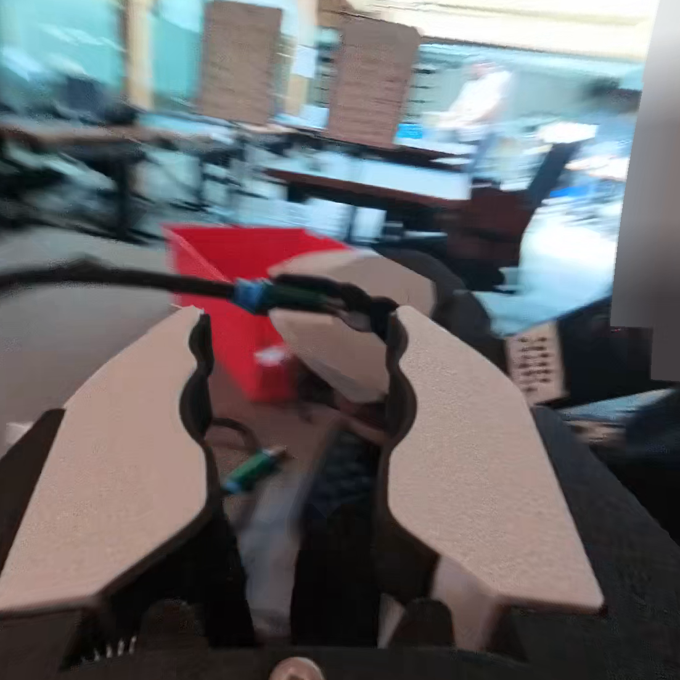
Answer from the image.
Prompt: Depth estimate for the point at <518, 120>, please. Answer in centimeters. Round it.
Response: Its depth is about 502 cm.

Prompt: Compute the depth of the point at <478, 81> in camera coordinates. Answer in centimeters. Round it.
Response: Close to 454 cm.

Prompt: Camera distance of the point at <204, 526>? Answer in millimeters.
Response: Depth: 68 mm.

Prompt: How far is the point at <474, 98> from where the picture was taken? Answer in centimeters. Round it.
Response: Looks like 442 cm.

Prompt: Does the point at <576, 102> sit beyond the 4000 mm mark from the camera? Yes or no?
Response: Yes

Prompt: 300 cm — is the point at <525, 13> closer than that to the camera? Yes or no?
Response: No

